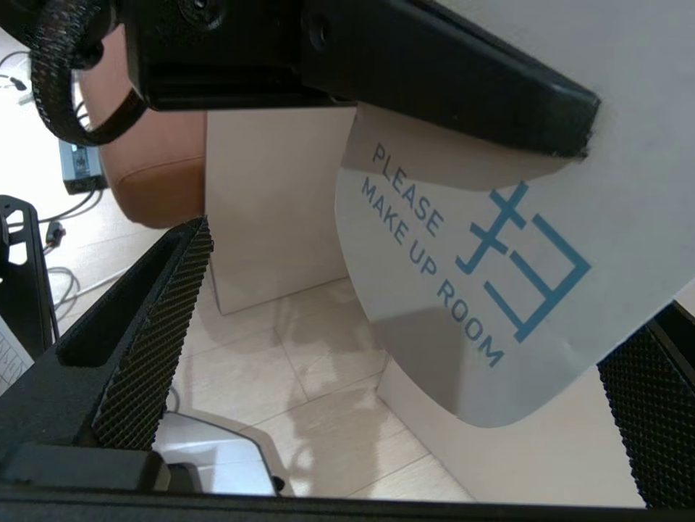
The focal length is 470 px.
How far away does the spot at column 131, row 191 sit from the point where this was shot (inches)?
29.9

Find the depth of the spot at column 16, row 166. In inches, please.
53.3

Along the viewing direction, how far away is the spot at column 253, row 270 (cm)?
100.2

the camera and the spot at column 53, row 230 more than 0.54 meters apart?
Yes

